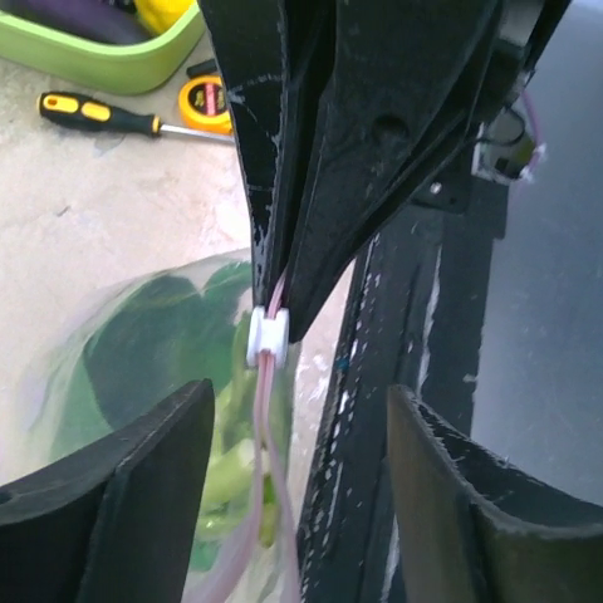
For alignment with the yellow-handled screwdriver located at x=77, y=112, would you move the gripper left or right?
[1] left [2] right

[1]

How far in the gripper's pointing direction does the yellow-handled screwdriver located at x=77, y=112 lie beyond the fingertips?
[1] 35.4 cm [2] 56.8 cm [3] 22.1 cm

[1]

